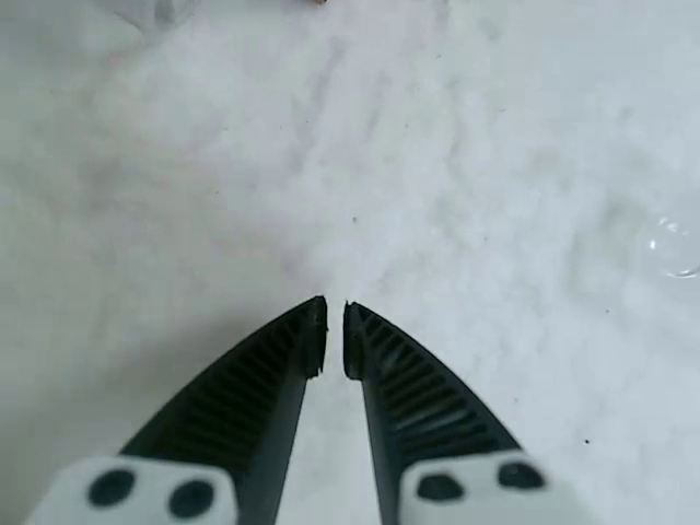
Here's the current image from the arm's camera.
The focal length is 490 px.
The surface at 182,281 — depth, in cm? about 15.6 cm
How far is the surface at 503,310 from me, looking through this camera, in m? about 0.193 m
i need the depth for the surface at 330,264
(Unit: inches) about 6.8 in
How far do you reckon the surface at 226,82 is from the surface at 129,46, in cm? about 3.1 cm
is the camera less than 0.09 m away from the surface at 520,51 nope
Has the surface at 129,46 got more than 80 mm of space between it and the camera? yep
